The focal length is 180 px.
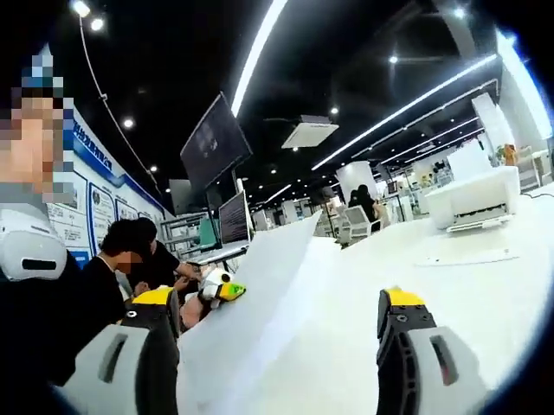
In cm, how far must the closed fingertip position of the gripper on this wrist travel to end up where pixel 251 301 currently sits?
12.9

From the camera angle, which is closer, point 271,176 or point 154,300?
point 154,300

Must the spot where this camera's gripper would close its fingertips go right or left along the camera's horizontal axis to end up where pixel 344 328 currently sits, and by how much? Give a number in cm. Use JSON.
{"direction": "right", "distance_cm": 9.7}

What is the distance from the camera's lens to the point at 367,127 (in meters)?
3.769

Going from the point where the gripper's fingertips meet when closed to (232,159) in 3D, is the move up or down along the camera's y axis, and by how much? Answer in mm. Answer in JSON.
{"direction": "up", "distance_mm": 283}

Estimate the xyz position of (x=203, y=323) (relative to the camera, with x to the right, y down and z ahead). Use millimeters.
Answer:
(-140, 215, 274)

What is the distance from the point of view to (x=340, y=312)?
28.8cm

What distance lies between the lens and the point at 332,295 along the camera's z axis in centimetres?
37.8

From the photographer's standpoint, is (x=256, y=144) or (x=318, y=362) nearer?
(x=318, y=362)

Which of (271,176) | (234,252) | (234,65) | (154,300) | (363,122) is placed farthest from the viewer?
(271,176)

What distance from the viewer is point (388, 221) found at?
9.751 ft

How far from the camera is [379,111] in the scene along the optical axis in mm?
3160

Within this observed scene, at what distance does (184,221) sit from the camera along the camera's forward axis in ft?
15.583

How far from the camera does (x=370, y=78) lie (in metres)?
2.142

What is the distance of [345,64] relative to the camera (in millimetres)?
1869

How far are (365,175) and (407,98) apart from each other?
298.9cm

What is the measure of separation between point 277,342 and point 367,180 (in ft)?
19.473

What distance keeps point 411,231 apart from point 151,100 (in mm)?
2999

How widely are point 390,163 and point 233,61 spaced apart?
5659 mm

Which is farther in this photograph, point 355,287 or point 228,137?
point 228,137

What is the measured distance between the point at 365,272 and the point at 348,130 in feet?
14.127

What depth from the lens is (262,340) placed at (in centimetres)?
15.9

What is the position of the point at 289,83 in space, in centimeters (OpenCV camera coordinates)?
(17.2, -186.3, 220.4)

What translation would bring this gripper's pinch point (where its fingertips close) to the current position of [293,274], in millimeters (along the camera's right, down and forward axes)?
(7, 20, 75)

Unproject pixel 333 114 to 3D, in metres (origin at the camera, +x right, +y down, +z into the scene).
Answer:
(1.121, -1.918, 3.175)

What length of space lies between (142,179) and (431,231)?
4.534 m

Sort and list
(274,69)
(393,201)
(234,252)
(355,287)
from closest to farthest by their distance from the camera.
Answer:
(355,287), (234,252), (274,69), (393,201)
